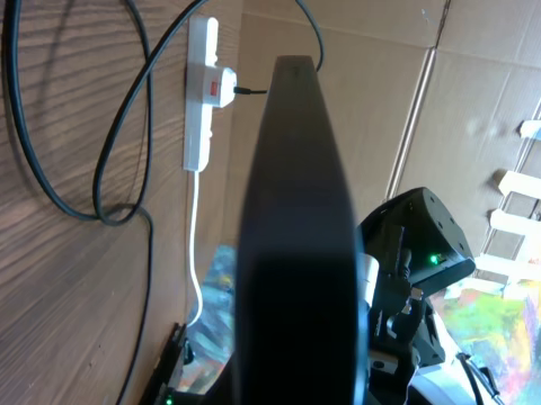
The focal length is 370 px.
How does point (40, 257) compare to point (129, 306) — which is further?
point (129, 306)

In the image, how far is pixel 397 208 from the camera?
10.03 inches

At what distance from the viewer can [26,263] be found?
0.228 meters

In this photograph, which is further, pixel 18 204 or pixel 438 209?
pixel 438 209

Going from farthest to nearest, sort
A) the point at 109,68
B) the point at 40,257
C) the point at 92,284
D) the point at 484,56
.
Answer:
1. the point at 484,56
2. the point at 92,284
3. the point at 109,68
4. the point at 40,257

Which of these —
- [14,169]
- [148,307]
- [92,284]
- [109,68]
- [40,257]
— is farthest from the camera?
[148,307]

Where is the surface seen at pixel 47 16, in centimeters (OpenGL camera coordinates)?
(-12.3, 10.4, -21.1)

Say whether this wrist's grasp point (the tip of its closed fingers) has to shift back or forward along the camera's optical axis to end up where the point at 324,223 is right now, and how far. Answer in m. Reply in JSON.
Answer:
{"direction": "back", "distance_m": 0.041}

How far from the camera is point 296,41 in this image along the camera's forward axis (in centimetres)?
82.8

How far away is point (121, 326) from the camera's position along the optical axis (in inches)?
15.69

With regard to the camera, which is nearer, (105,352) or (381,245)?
(381,245)

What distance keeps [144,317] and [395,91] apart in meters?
0.721

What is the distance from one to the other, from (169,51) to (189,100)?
95 millimetres

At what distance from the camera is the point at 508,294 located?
1066 millimetres

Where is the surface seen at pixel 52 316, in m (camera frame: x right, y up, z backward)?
(-0.152, -0.080, -0.265)

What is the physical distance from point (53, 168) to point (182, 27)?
270 mm

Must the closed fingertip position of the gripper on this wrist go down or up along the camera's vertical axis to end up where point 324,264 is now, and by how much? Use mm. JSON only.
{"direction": "up", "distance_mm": 25}

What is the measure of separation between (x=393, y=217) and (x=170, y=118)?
302 millimetres

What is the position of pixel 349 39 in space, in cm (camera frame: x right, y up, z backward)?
(18.0, 36.8, -81.4)

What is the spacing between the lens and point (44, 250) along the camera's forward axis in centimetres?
24.3

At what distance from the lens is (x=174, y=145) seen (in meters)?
0.478

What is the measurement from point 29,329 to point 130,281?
162mm

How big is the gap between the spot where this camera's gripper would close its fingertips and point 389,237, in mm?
165

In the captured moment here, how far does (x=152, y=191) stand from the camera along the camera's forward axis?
16.76 inches

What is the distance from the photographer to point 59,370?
0.936 ft

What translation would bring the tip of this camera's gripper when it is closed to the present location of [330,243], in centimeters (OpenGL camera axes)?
(0.3, 2.8, 4.4)

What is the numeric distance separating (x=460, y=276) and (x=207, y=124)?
0.397 meters
